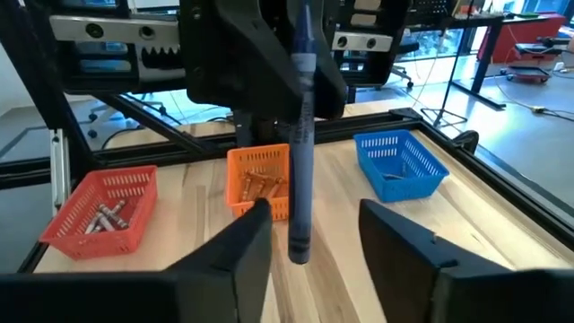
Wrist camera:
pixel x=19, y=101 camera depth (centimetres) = 280.1
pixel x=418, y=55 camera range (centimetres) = 341.4
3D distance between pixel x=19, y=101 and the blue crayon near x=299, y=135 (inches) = 151.3
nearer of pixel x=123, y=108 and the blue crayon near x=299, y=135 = blue crayon near x=299, y=135
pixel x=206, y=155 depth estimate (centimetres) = 60.4
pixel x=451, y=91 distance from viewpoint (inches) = 124.1
